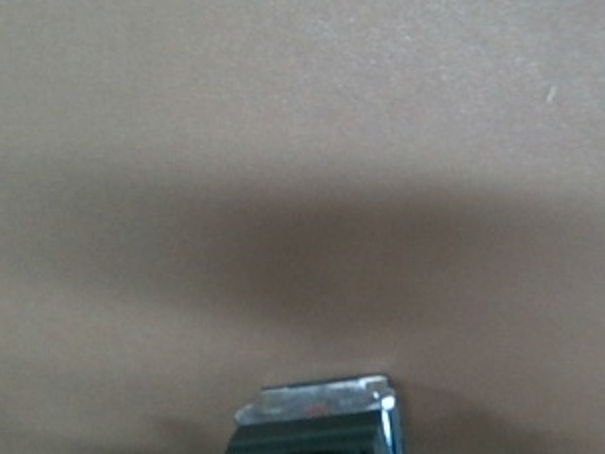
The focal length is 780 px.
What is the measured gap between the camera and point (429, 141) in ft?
0.60

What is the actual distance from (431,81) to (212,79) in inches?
2.05

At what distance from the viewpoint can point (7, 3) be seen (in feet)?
0.63

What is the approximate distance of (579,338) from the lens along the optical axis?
18.3cm

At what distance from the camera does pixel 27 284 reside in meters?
0.20

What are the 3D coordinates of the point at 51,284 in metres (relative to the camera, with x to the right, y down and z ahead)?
(-0.062, 0.014, 0.200)

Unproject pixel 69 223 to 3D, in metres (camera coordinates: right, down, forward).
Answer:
(-0.057, -0.001, 0.198)

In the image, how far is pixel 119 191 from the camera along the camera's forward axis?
0.20m

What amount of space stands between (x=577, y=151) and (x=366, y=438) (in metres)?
0.08

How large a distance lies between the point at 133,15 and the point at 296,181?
55 mm

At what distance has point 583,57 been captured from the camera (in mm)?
174

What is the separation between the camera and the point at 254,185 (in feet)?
0.62

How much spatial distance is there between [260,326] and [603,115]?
9.7cm

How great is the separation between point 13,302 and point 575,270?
0.14m

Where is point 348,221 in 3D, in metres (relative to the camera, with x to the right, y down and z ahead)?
(0.011, -0.001, 0.187)

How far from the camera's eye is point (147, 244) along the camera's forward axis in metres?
0.20

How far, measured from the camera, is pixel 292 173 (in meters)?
0.19
